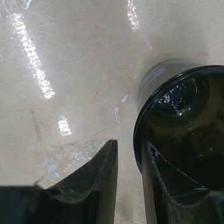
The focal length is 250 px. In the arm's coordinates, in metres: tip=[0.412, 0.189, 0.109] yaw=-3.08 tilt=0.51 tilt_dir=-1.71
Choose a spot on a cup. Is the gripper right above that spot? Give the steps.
Cup: at (210, 123)
Spot straight below the gripper: (119, 96)
Error right in the image: about 0.077 m
Error up in the image: about -0.017 m
Image right, in the arm's axes = (cos(yaw), sin(yaw)) = (cos(-3.08), sin(-3.08)) = (-0.998, -0.062)
Image up, in the arm's axes = (-sin(yaw), cos(yaw)) = (0.062, -0.998)
Move = error right * image right + error up * image up = 0.077 * (-0.998, -0.062) + (-0.017) * (0.062, -0.998) = (-0.078, 0.012) m
New position = tip + move = (0.412, 0.189) + (-0.078, 0.012) = (0.334, 0.201) m
Distance to move = sqrt((-0.078)^2 + 0.012^2) = 0.079 m
Lined up (within 0.02 m)? 0.079 >= 0.02, so no
